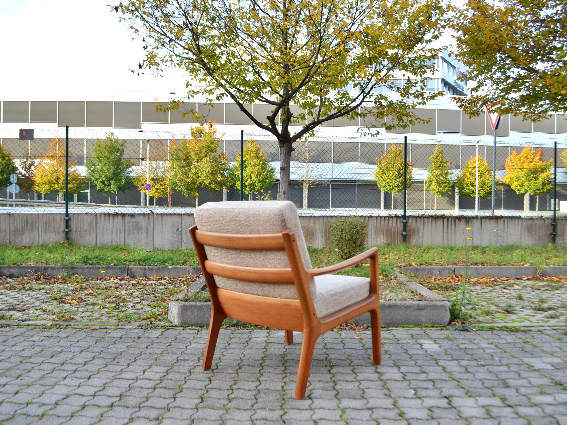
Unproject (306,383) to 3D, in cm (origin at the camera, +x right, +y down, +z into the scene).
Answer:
(14, 103, 240)

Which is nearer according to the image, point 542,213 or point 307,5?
point 307,5

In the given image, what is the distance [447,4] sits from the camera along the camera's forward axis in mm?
6842

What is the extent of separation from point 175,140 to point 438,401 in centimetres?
1044

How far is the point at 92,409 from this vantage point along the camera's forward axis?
2294 millimetres

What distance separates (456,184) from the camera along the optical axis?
83.0 feet

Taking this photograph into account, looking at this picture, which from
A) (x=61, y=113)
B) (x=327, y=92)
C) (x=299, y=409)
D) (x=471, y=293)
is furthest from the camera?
(x=61, y=113)

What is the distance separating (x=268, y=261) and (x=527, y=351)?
2.34 metres

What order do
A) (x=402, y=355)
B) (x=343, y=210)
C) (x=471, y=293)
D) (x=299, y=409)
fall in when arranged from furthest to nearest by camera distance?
(x=343, y=210) → (x=471, y=293) → (x=402, y=355) → (x=299, y=409)

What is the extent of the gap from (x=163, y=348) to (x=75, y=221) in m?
6.16

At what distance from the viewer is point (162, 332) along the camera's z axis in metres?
3.76

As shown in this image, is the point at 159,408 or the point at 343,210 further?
the point at 343,210

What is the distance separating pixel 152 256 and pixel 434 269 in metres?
4.82

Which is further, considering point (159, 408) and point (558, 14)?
point (558, 14)

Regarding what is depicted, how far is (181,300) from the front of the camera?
13.5 feet

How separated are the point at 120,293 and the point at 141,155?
6.32 m

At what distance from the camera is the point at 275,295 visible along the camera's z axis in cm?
253

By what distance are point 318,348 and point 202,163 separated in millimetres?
14936

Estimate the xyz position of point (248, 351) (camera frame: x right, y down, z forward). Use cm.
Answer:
(-29, 114, 326)

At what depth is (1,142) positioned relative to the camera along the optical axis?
11.7 metres

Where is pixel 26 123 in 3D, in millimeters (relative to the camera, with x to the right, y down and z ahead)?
(-23734, -8273, 37212)

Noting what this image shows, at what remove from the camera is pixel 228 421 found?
215 centimetres

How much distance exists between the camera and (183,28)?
6203 mm
